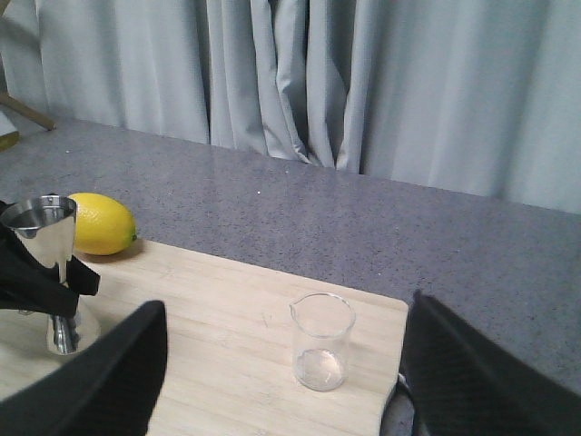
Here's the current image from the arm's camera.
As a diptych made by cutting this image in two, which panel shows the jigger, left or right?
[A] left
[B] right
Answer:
[A] left
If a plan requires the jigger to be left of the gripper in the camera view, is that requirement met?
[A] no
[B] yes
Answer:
[B] yes
